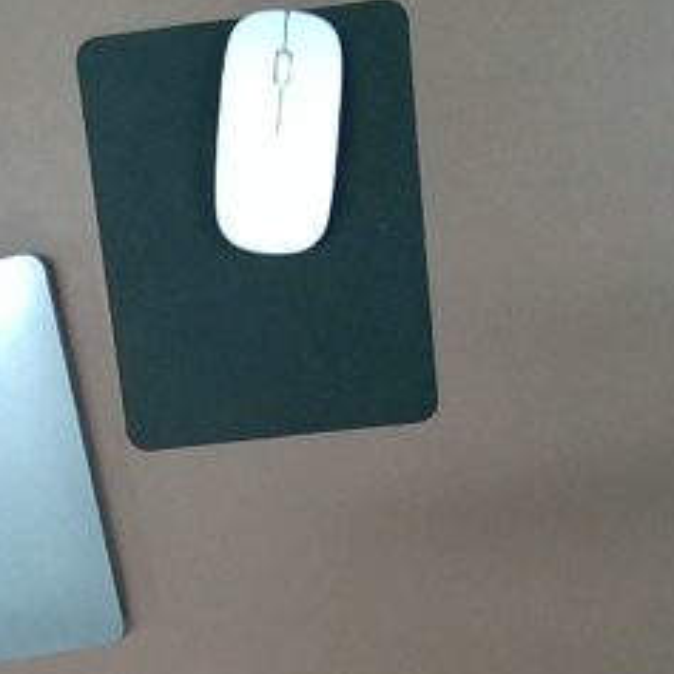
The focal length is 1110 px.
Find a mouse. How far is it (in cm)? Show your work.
Location: (280, 75)
Edge pixels: (269, 255), (287, 14)
Apparent size = √((287 - 269)² + (255 - 14)²) = 242 px
Physical size ≈ 11.2 cm
Depth = focal length × physical size / apparent size = 1110 × 11.2 / 242 = 51.4 cm
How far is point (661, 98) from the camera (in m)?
0.54
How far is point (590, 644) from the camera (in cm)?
60.6
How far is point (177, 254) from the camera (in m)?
0.56
